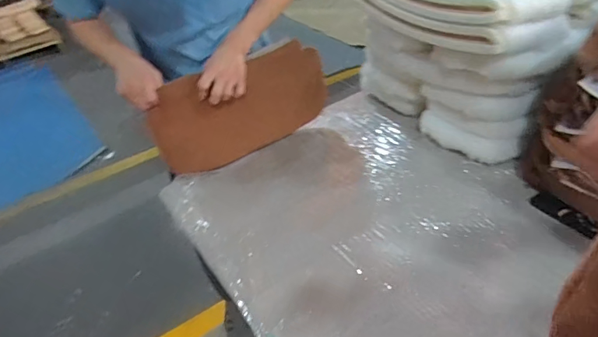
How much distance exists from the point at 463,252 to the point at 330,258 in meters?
0.243

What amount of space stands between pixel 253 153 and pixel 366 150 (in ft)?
0.922

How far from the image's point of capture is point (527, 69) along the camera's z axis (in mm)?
827

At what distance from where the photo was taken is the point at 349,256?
80.6cm

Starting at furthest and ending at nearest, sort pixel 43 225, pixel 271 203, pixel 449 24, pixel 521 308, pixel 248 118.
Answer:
pixel 43 225 → pixel 248 118 → pixel 271 203 → pixel 449 24 → pixel 521 308

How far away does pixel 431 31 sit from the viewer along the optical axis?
0.901m

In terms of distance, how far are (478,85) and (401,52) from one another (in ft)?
0.760

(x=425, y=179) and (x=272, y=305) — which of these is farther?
(x=425, y=179)

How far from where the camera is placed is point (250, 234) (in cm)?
87.6

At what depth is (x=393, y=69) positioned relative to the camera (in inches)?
43.65

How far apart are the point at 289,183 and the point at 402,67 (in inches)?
16.16

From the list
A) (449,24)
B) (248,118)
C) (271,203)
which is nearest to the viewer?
(449,24)

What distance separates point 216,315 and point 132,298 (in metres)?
0.408

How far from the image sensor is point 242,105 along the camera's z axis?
102.9 centimetres

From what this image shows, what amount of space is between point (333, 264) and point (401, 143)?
41.4 cm

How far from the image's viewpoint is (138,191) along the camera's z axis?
85.99 inches

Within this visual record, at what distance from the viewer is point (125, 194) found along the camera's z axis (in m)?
2.156

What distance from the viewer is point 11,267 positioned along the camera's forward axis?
1.794m

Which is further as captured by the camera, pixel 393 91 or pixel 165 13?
pixel 393 91

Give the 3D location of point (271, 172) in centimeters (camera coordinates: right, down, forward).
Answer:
(-6.4, 0.9, 101.1)

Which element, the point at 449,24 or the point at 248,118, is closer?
the point at 449,24

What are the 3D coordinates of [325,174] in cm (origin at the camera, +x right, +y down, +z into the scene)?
(6.3, 1.3, 101.0)

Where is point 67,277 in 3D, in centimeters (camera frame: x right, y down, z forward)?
(-96.8, 45.8, 178.3)
